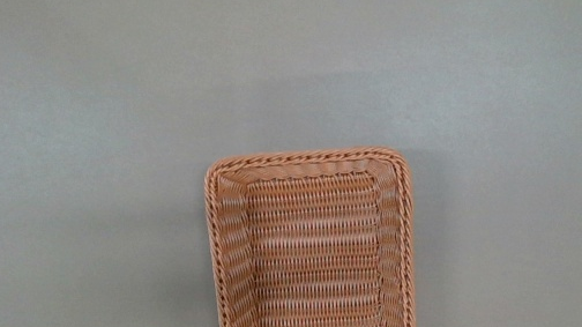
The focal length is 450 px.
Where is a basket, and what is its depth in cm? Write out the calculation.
Position in the image: (313, 281)
Opposite edges: (216, 290), (413, 277)
Span in pixels = sqrt((413 - 216)^2 + (290 - 277)^2) = 197 px
True span ≈ 24.2 cm
Distance from the camera = focal length * true span / span in pixels = 450 * 24.2 / 197 = 55.3 cm
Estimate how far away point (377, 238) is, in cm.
58.9
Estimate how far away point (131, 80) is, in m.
0.566
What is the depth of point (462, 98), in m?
0.564
